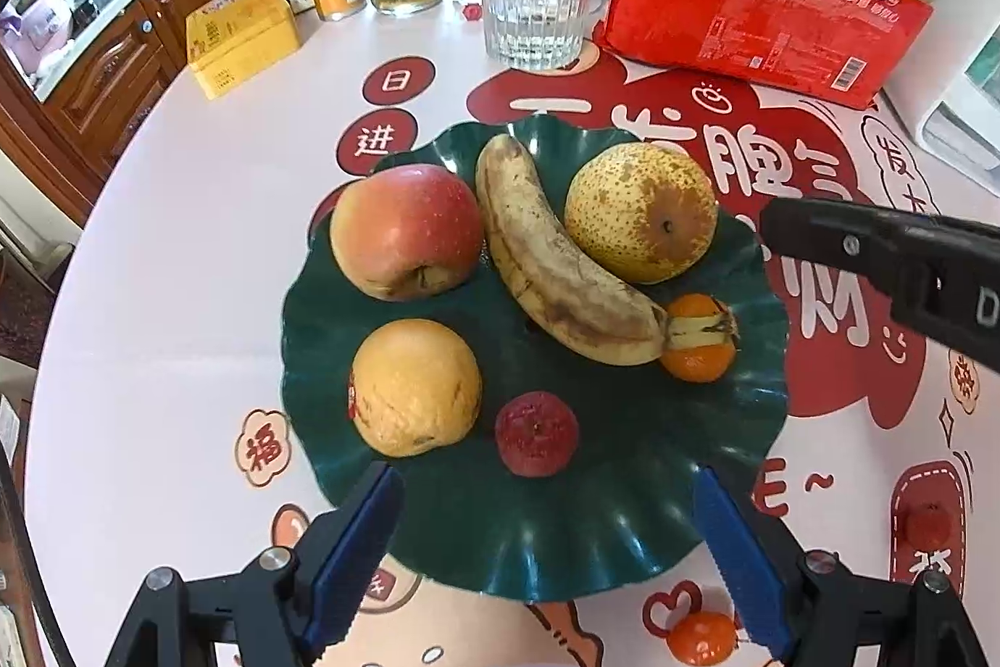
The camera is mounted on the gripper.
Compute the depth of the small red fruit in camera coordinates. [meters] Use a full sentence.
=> The small red fruit is at a depth of 0.168 m.
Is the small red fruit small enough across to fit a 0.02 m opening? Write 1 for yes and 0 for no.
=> 0
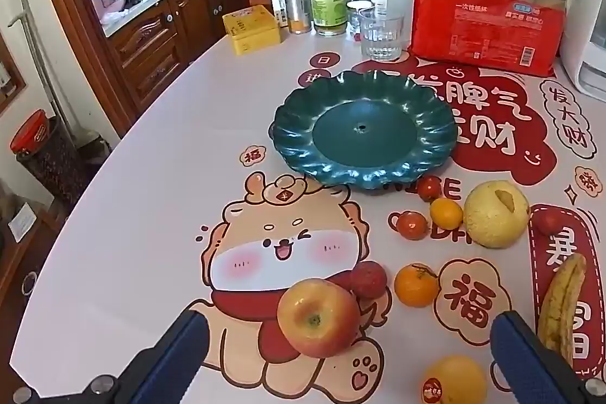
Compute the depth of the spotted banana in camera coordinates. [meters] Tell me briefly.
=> The spotted banana is at a depth of 0.255 m.
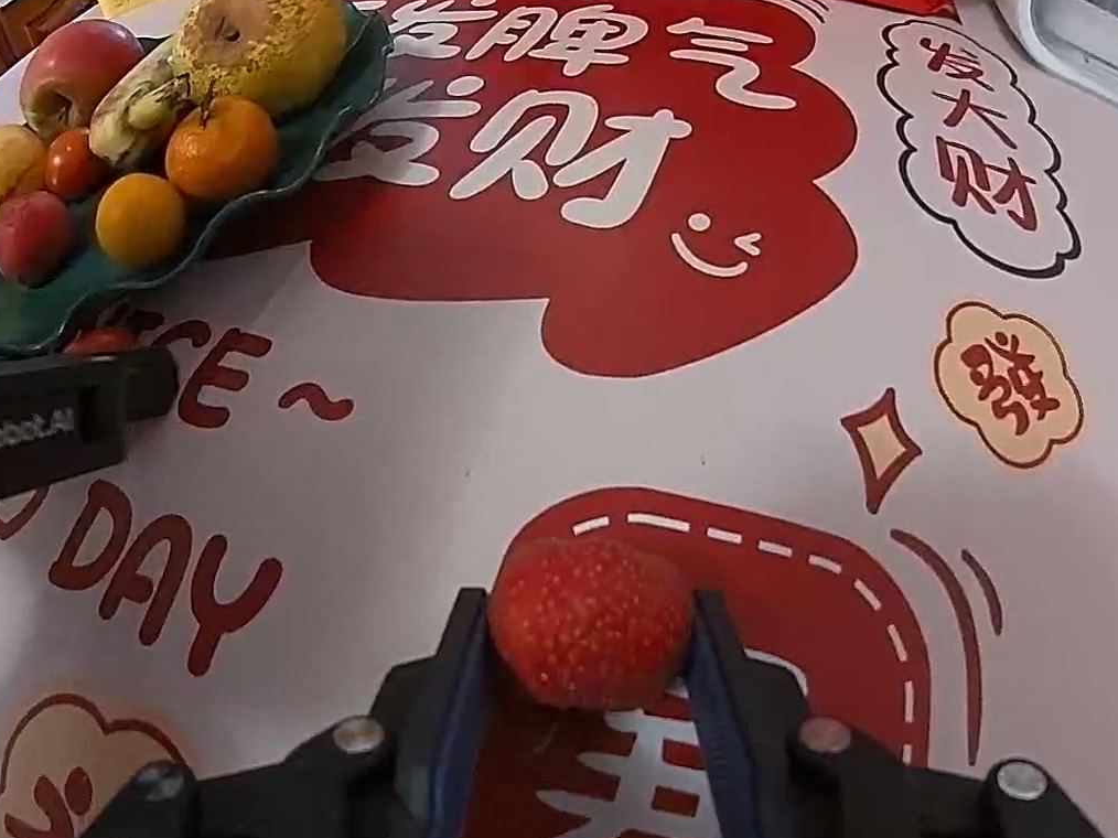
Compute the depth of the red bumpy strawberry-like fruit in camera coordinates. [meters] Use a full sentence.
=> The red bumpy strawberry-like fruit is at a depth of 0.097 m.
